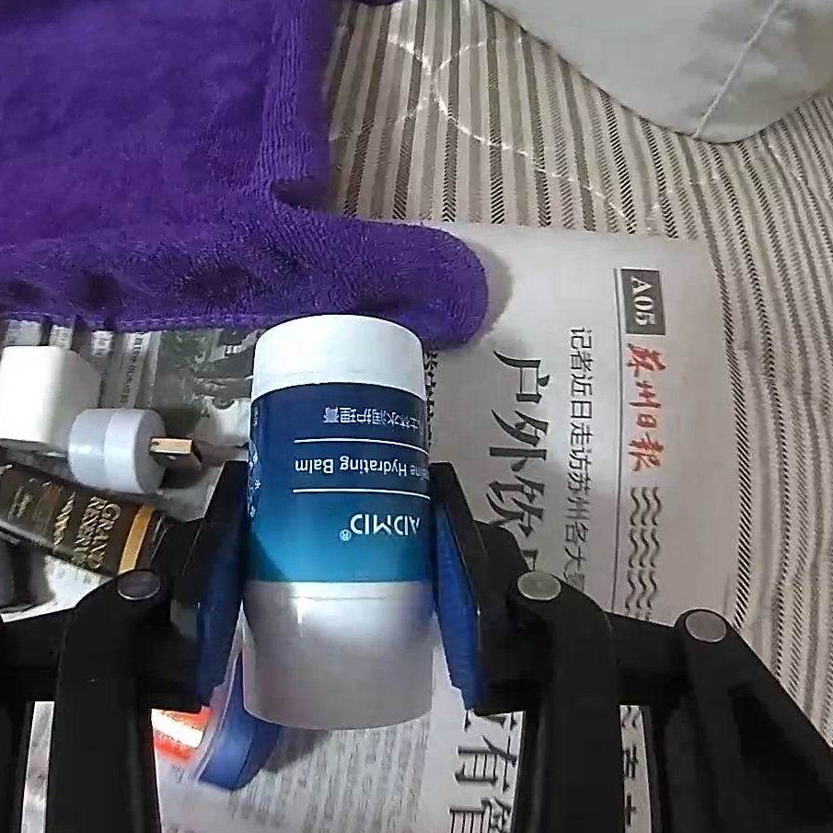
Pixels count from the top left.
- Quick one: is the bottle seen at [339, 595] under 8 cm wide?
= yes
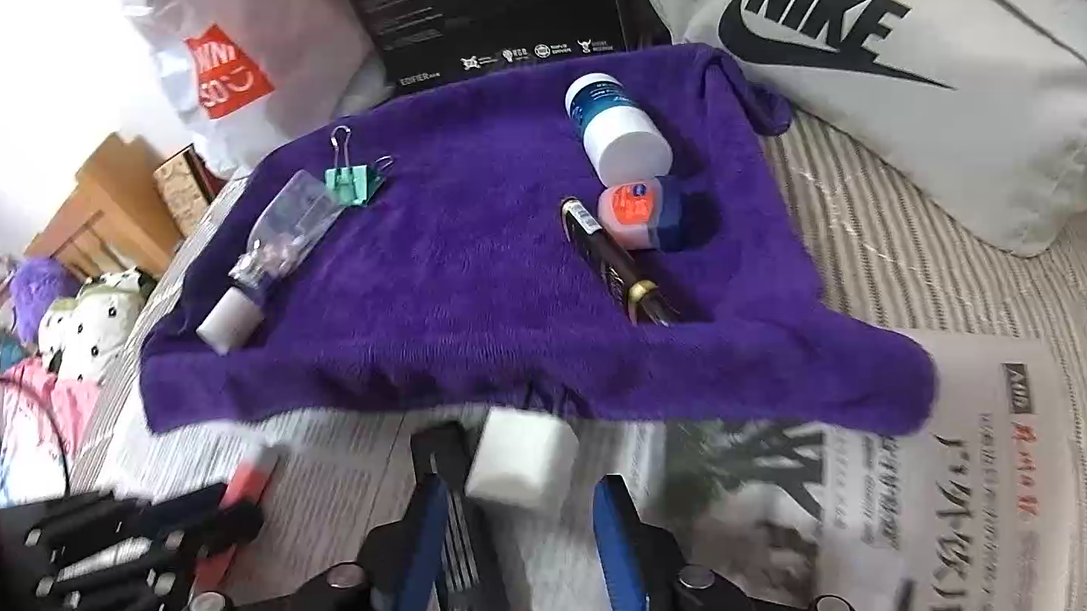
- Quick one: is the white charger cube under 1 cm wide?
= no
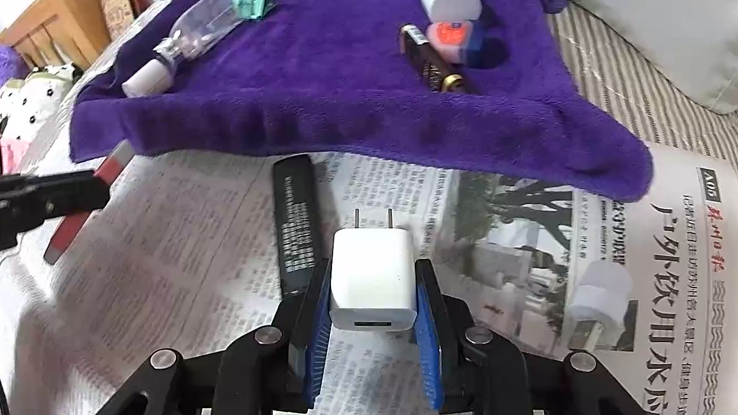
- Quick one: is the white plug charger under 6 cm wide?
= yes
